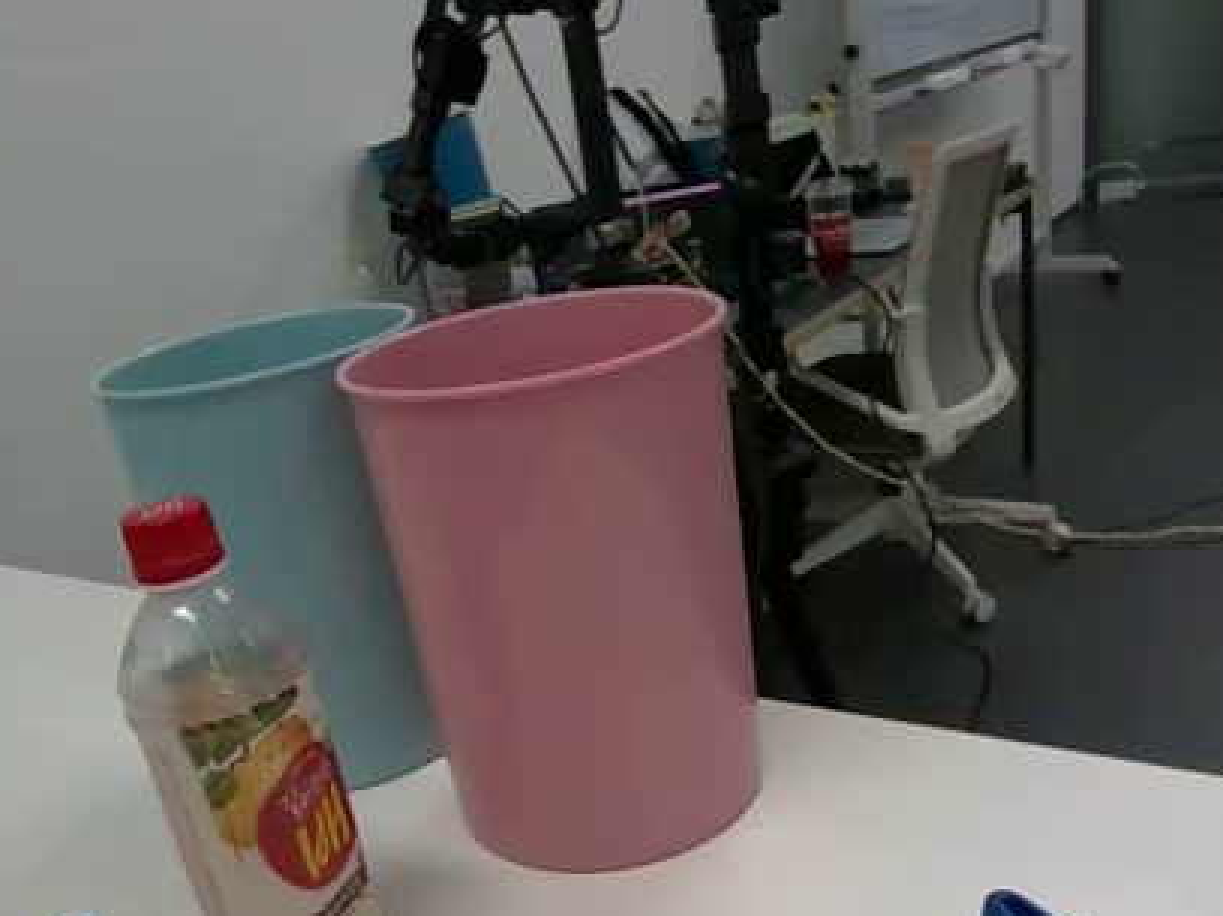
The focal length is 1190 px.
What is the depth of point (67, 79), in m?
1.653
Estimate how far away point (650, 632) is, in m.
0.471
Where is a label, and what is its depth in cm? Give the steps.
Position in the image: (268, 833)
Edge pixels: (196, 889), (355, 835)
Apparent span = sqrt((355 - 196)^2 + (889 - 835)^2) = 168 px
Real span ≈ 6.2 cm
Depth = focal length * real span / apparent span = 1190 * 6.2 / 168 = 43.9 cm
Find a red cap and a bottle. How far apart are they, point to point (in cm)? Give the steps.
Red cap: pixel (172, 542), depth ≈ 39.6 cm
Bottle: pixel (238, 749), depth ≈ 40.8 cm
Difference across the image ≈ 7.4 cm
Depth difference = 40.8 - 39.6 = 1.2 cm
Distance = sqrt(difference across the image^2 + depth difference^2) = sqrt(7.4^2 + 1.2^2) = 7.5 cm
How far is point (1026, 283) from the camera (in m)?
2.983
